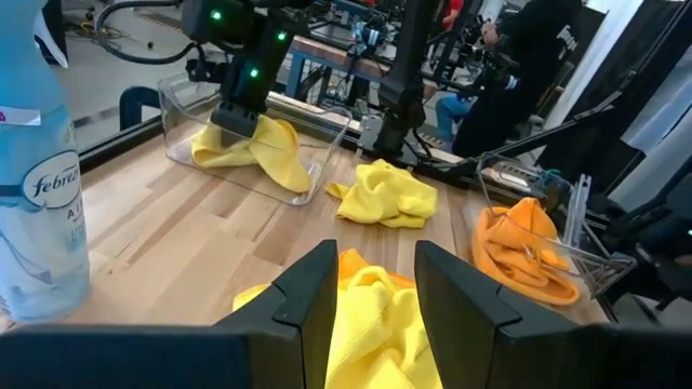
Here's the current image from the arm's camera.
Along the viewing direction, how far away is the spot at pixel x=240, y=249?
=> Estimated at 404 mm.
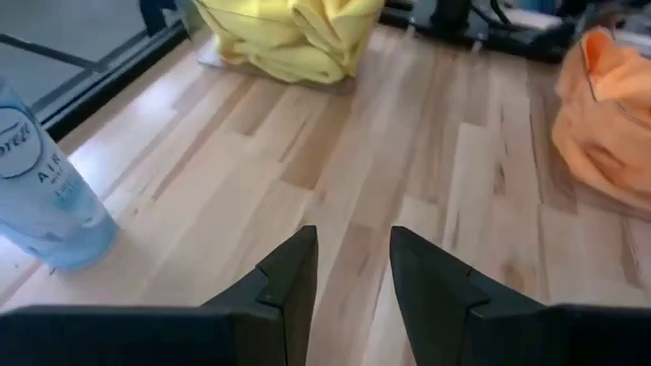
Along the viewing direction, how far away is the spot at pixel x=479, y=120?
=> Estimated at 421 mm.
